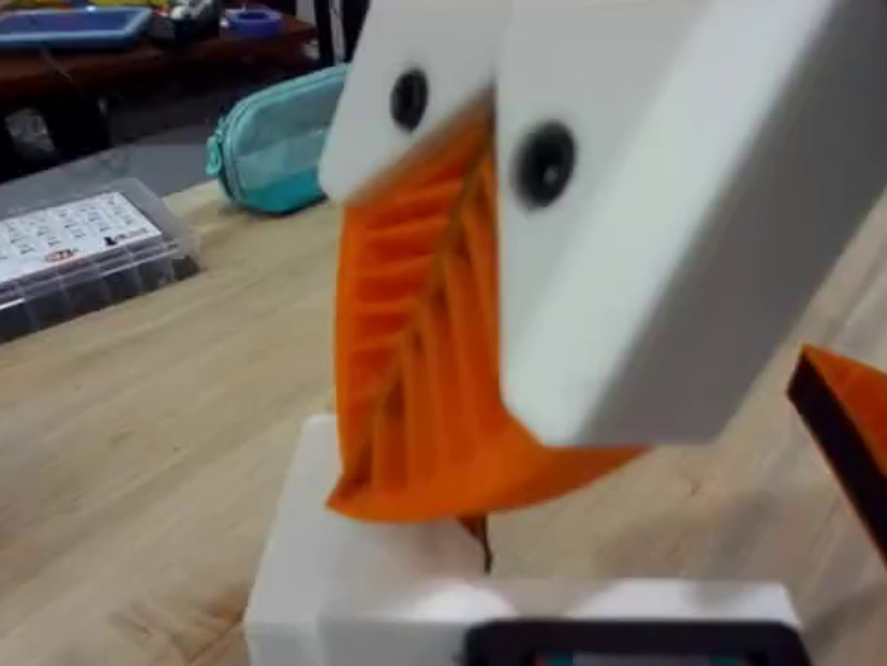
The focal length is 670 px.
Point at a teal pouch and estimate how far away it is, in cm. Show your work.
Pixel: (268, 137)
Endpoints: (257, 209), (281, 84)
Size in pixels = sqrt((281 - 257)^2 + (209 - 84)^2) = 127 px
Actual size ≈ 11.1 cm
Depth = focal length * actual size / size in pixels = 670 * 11.1 / 127 = 58.6 cm
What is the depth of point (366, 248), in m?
0.15
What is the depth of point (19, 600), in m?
0.31
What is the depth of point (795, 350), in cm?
47.4
